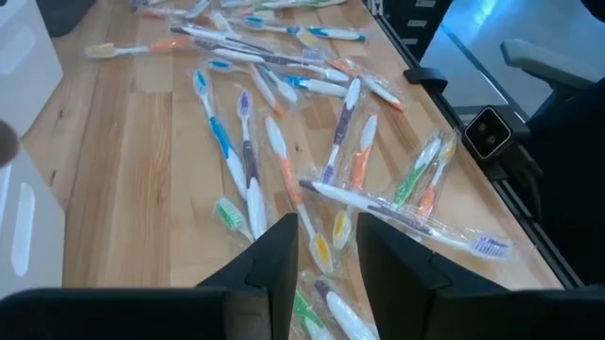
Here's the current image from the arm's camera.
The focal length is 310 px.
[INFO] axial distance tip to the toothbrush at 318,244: 11 centimetres.
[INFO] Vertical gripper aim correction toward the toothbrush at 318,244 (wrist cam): Down.
